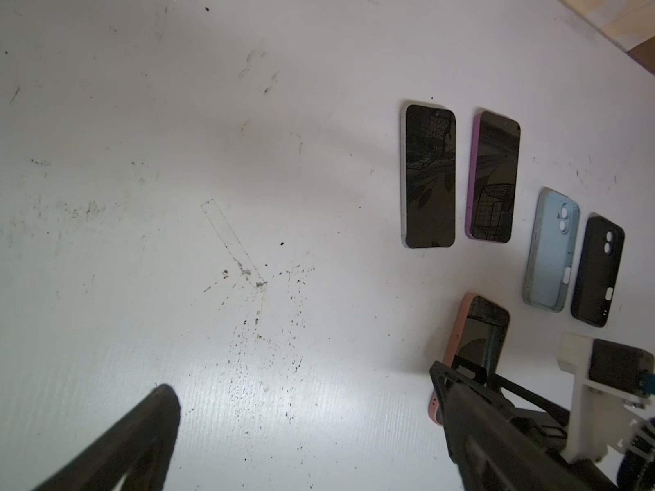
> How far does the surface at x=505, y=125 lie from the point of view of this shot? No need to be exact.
Roughly 36 cm.
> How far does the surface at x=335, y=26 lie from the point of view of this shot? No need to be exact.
Roughly 28 cm.
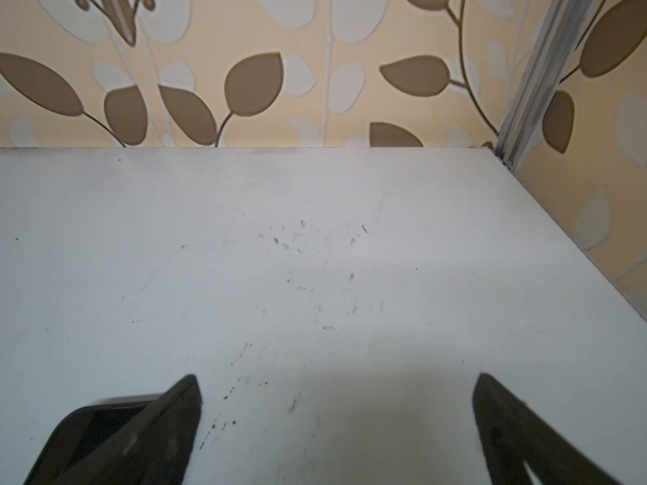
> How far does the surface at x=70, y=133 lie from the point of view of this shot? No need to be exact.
Roughly 49 cm.
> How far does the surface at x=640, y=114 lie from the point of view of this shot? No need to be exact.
Roughly 28 cm.
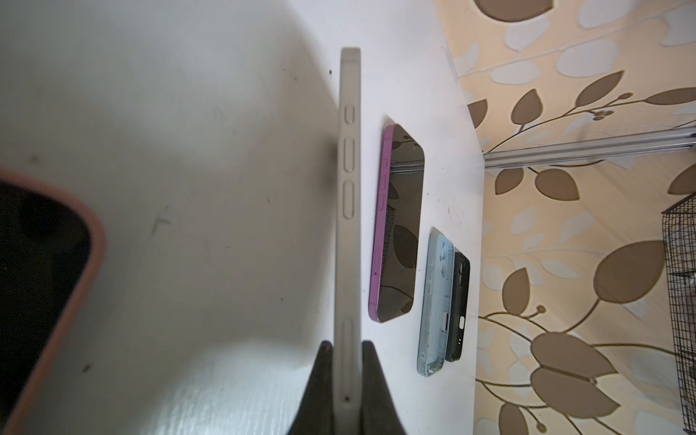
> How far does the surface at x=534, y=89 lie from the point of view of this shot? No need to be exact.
Roughly 45 cm.
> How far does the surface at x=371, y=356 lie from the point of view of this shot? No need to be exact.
Roughly 8 cm.
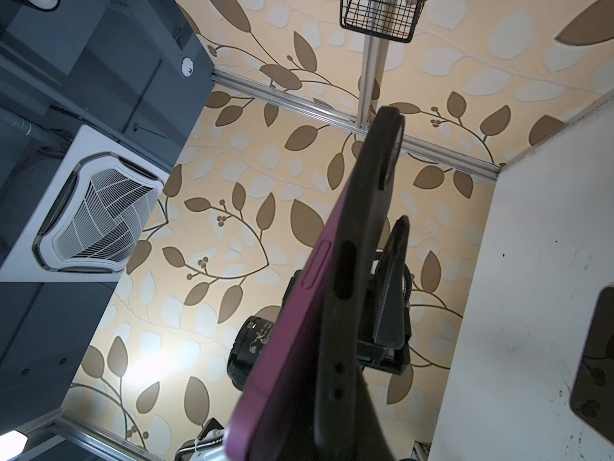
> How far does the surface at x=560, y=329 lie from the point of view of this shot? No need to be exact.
Roughly 33 cm.
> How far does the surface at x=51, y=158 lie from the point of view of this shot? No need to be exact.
Roughly 168 cm.
